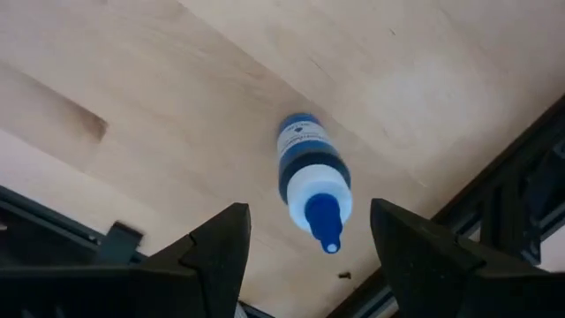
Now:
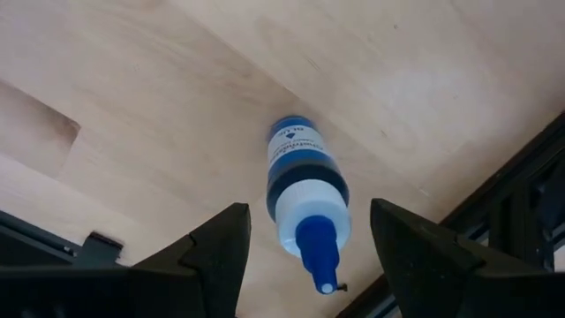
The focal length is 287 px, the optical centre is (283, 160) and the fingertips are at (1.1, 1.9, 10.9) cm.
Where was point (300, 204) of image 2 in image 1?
[308, 184]
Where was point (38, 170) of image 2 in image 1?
[69, 164]
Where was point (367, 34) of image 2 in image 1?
[367, 38]
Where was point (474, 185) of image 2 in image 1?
[469, 177]
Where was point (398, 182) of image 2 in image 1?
[398, 175]
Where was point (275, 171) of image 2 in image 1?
[286, 159]
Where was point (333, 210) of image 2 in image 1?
[337, 190]
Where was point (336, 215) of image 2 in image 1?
[340, 194]
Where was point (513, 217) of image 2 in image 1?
[503, 206]
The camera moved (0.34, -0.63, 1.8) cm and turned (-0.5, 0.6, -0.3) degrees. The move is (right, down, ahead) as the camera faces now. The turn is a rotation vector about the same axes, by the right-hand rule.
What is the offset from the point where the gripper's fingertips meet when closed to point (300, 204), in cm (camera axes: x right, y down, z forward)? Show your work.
In image 1: (308, 184)
Lens distortion: small
With the camera's turn undone = (308, 184) rotated by (0.5, -0.6, 0.3) degrees = (305, 182)
Shift in y = 182 - 204 = -22 px
Pixels from centre = 182 - 160 = 22 px
Depth = (focal length × move down - pixels from centre × move ahead) / shift = (287 × (-0.63) - 22 × 1.8) / (-22) = (-180.81 - 39.6) / (-22) = -220.41 / (-22) = 10.0 cm
Right of the camera = (x - centre x) × depth / focal length = (300 - 283) × 10.0 / 287 = 0.6 cm
Down from the camera = (y - centre y) × depth / focal length = (204 - 160) × 10.0 / 287 = 1.5 cm
From the fingertips = (right, down, depth) - fingertips = (0.6, 1.5, 10.0) - (1.1, 1.9, 10.9) = (-0.5, -0.4, -0.9) cm
Is that point where the fingertips would close? yes
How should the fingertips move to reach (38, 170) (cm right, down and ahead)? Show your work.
In image 1: (69, 164)
Lens distortion: small
With the camera's turn undone = (69, 164) rotated by (0.5, -0.6, 0.3) degrees = (64, 160)
Shift in x = 64 - 38 = 26 px
Pixels from centre = 64 - 283 = -219 px
Depth = (focal length × move right - pixels from centre × move ahead) / shift = (287 × 0.34 - (-219) × 1.8) / 26 = (97.58 - (-394.2)) / 26 = 491.78 / 26 = 18.9 cm
Right of the camera ≈ -16.4 cm
Down from the camera ≈ 0.7 cm
From the fingertips = (right, down, depth) - fingertips = (-16.4, 0.7, 18.9) - (1.1, 1.9, 10.9) = (-17.5, -1.2, 8.0) cm
Is that point where the fingertips would close? no
